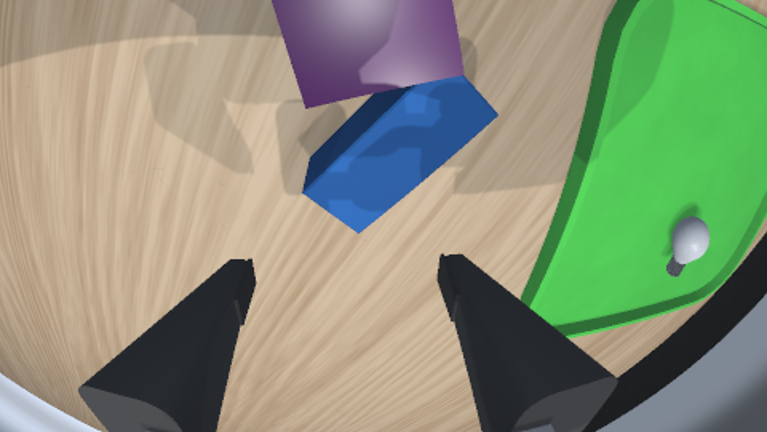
What left-right and up-down translation of the end effector aligns it with the block at (x=393, y=148), leaving depth alone (mm)?

17 mm to the right, 44 mm up.

Check the distance from my fingertips to the tray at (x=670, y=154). Report lengths in mm.

Roughly 204 mm.

find the forward offset of the bulb from the fingertips along the approach axis
Report lengths in mm.

Roughly 23 mm.

Up or down, in the image from the gripper's camera, to point the fingers at the bulb?

Down.

Measured only along the gripper's pointing direction, how far away from the fingertips is the block at (x=393, y=148) (mm)?

Roughly 15 mm.

What offset, measured in the gripper's frame, separates the fingertips from point (x=357, y=325) (mm)?

10 mm to the right, 103 mm down, 72 mm forward.

Quick one: lateral offset from the jaws to the bulb (mm)?

234 mm to the right.

